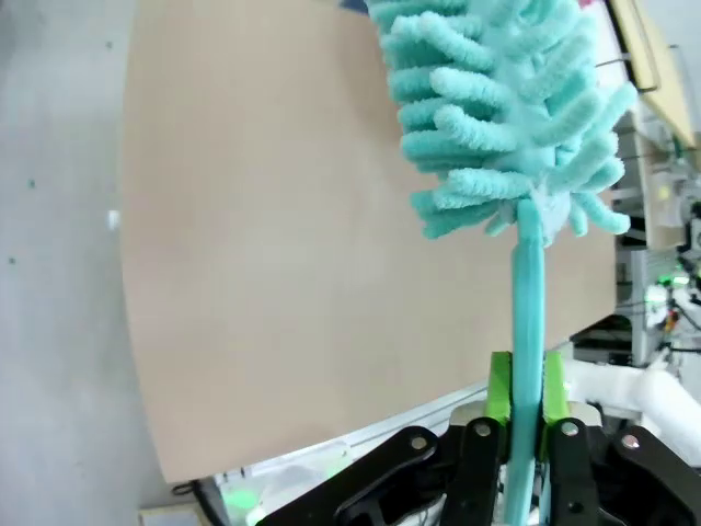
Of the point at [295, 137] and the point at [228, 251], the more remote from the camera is the point at [295, 137].
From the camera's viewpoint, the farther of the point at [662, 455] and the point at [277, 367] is the point at [277, 367].
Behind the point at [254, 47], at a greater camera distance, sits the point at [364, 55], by 125 millimeters.
